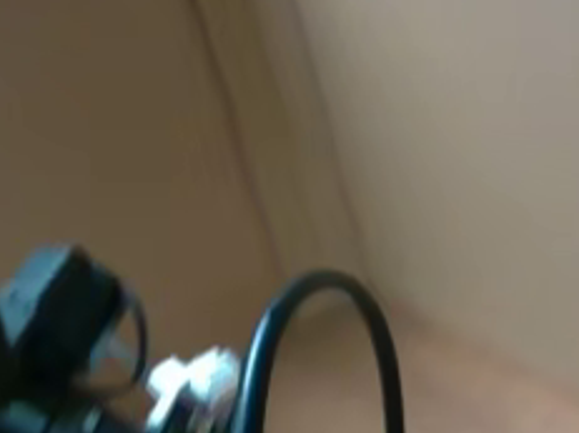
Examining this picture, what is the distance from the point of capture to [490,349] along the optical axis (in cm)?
86.7

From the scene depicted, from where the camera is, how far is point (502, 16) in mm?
607

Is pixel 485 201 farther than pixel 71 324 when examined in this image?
Yes

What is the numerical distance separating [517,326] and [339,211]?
27.0 centimetres

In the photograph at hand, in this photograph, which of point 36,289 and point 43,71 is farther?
point 43,71

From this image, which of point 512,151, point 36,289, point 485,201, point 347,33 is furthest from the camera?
point 347,33

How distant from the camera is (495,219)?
2.440 ft

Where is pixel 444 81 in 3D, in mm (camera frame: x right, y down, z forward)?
(132, -115, 707)

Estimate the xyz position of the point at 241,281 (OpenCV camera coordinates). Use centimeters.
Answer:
(-5.7, 7.7, 95.4)

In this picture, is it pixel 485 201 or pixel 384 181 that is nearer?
pixel 485 201

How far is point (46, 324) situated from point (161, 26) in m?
0.438

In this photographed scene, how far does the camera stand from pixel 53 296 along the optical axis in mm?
473

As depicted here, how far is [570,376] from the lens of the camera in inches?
30.03

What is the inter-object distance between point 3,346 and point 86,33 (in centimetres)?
44.0

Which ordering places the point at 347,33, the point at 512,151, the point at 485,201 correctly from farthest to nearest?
the point at 347,33 > the point at 485,201 > the point at 512,151

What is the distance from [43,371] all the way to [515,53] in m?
0.404

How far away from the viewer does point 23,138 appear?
0.782 m

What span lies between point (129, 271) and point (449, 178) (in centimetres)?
35.2

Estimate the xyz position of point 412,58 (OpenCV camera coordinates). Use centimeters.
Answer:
(10.7, -13.9, 73.1)

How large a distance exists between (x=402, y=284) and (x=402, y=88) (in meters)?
0.285

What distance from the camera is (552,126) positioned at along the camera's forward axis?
0.620 m

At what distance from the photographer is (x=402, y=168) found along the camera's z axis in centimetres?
84.3

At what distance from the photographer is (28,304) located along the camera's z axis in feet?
1.522
